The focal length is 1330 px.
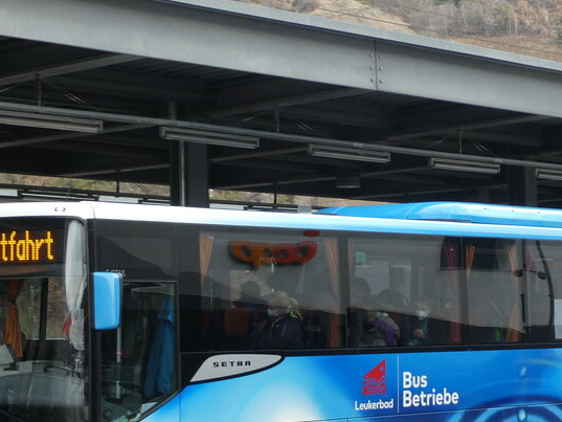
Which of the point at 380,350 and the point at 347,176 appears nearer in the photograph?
the point at 380,350

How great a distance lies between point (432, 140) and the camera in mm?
22839

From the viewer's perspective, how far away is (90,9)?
47.9ft

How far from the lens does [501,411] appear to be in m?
14.5

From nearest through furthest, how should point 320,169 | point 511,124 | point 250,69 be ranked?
point 250,69 → point 511,124 → point 320,169

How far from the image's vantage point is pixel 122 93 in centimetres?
1817

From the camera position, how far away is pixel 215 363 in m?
12.2

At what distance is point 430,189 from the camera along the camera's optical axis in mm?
29169

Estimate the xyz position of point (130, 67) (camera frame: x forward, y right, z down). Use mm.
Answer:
(17007, -1891, -1804)

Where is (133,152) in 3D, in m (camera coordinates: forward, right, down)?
(23.86, -2.60, -1.03)

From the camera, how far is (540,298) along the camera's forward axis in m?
15.1

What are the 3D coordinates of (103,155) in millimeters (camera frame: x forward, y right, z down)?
(24635, -3237, -1009)

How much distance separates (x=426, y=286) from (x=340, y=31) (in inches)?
161

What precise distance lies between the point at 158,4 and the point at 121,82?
289 cm

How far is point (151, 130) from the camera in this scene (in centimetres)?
2060

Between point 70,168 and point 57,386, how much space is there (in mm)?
14203

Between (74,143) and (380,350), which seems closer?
(380,350)

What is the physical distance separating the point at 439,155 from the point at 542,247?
16.3 ft

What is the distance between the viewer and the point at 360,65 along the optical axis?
56.3 feet

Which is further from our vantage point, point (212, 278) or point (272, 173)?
point (272, 173)

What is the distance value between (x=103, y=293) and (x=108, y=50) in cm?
445

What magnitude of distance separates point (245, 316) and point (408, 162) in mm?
12635

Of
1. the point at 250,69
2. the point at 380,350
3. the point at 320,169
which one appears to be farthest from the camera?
the point at 320,169
